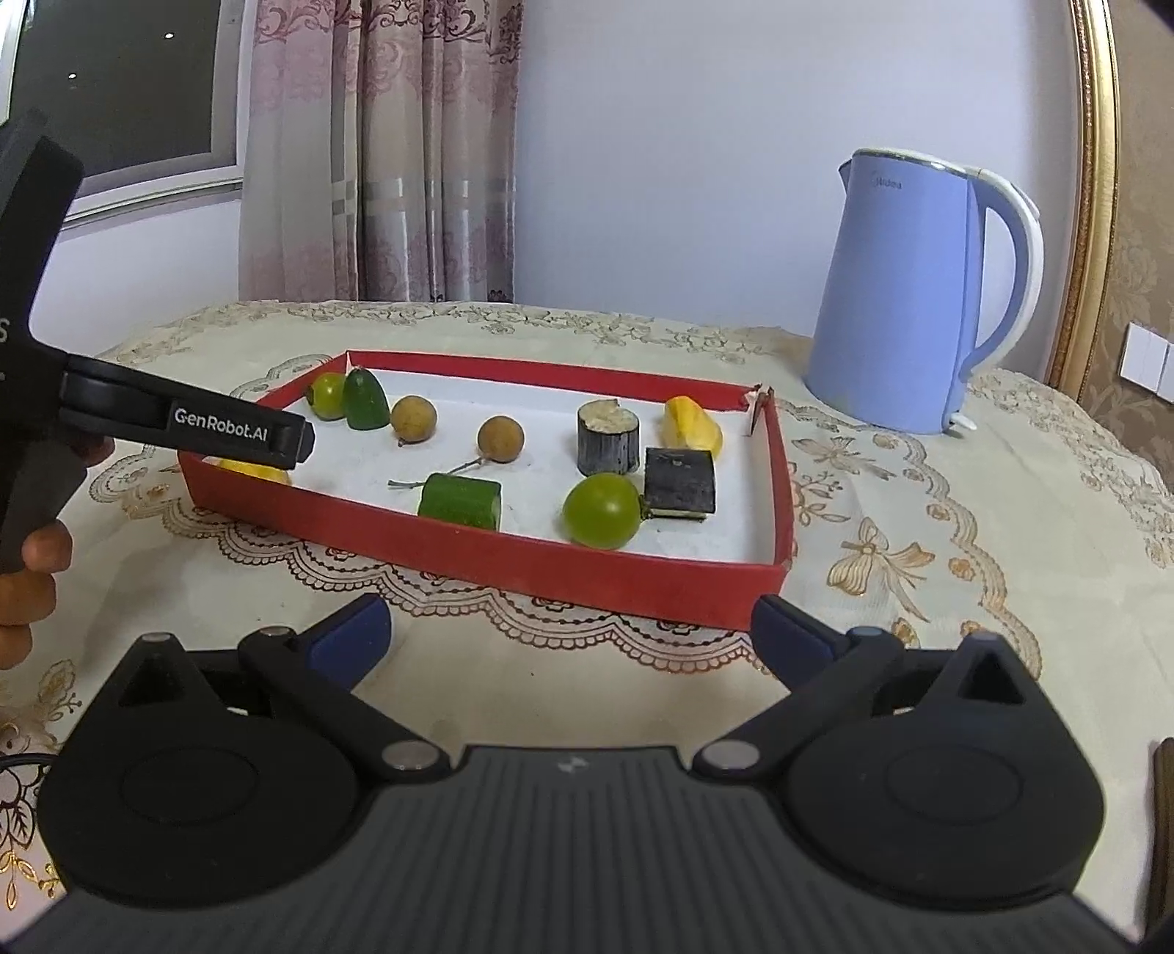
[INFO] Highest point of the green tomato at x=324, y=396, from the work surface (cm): 3.1
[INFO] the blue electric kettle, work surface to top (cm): 21.6
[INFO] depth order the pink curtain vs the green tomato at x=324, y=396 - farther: pink curtain
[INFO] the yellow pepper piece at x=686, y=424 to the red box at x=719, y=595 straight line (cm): 14.3
